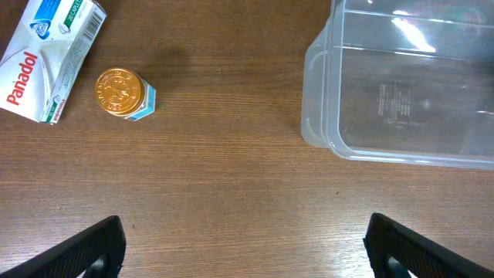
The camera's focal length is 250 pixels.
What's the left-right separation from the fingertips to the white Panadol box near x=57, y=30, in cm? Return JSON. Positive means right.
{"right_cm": -17.2}
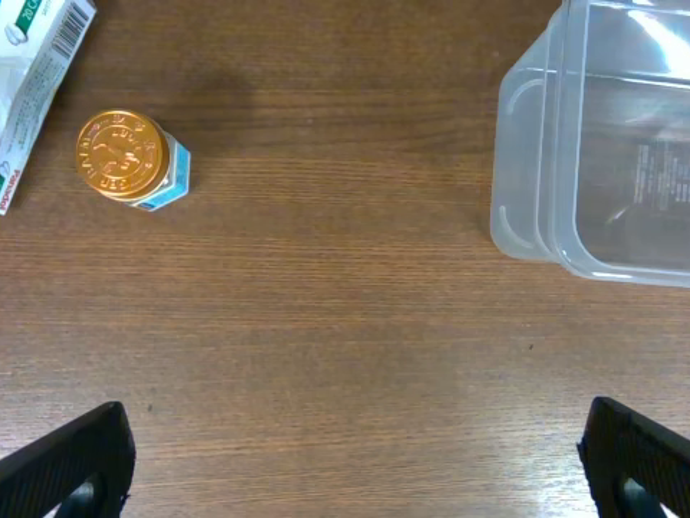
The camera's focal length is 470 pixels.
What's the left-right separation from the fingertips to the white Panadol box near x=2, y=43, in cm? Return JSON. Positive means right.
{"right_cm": -17.1}
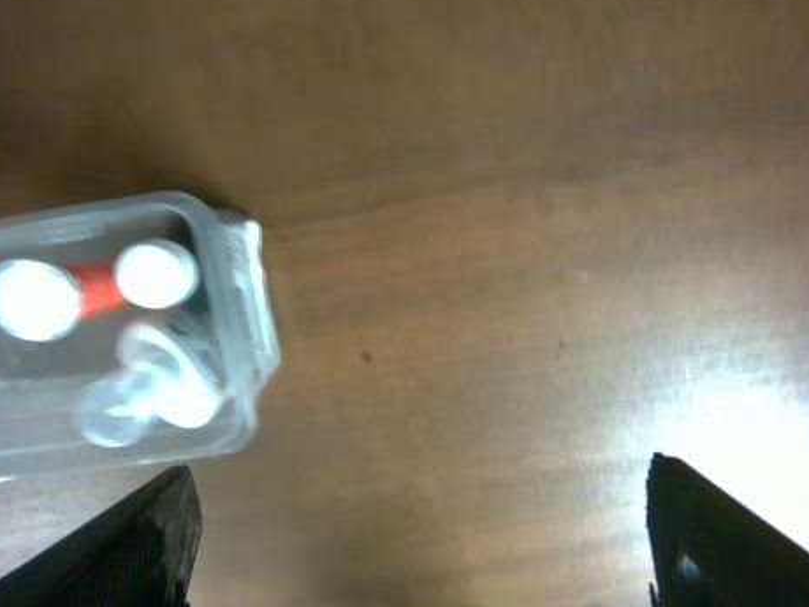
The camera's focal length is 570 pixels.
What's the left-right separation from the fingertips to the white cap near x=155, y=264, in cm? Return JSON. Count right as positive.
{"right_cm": -11.1}
